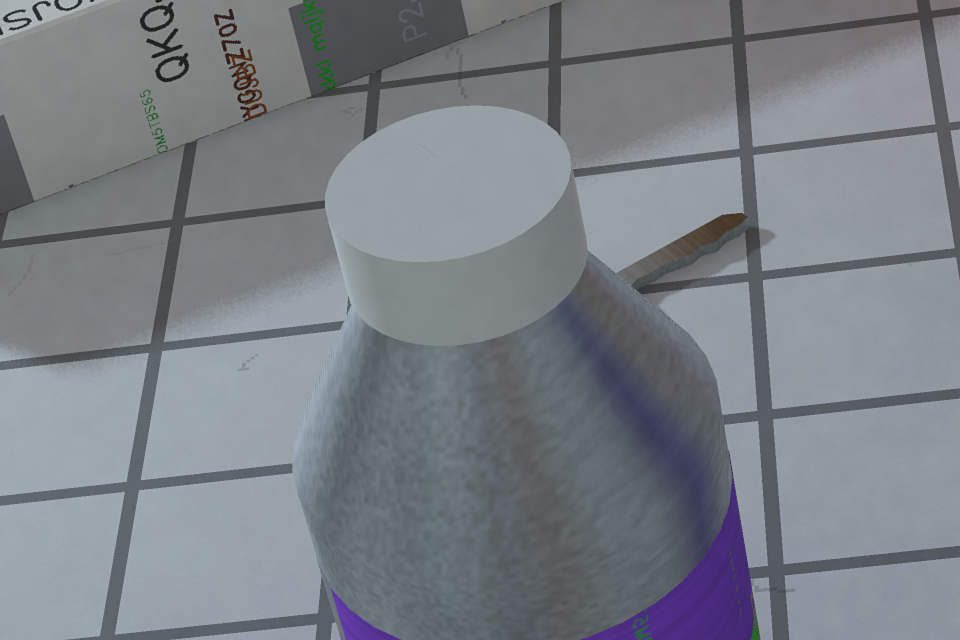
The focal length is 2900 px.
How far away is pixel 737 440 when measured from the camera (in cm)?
49.6

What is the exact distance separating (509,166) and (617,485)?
0.134ft

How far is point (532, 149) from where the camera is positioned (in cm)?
34.9

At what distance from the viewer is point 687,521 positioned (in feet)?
1.18

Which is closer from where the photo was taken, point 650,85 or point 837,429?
point 837,429

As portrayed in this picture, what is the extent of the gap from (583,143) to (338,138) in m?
0.05

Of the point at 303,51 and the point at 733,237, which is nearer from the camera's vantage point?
the point at 733,237

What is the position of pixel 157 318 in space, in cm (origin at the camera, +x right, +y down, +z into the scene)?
(-6.1, 0.0, 54.9)

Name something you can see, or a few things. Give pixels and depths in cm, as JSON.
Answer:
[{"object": "bottle", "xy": [508, 411], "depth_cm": 34.8}]

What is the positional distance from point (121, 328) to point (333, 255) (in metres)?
0.04

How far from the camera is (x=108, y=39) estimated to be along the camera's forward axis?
0.57m

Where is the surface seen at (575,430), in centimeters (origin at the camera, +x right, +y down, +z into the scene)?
(1.2, 1.3, 35.0)

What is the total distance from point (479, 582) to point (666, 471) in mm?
27

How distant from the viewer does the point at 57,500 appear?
51.5cm

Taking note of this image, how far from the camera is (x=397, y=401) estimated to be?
35.1 cm

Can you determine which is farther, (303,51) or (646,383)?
(303,51)

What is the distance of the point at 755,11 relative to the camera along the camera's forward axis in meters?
0.59

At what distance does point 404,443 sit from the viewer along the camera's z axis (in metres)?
0.35
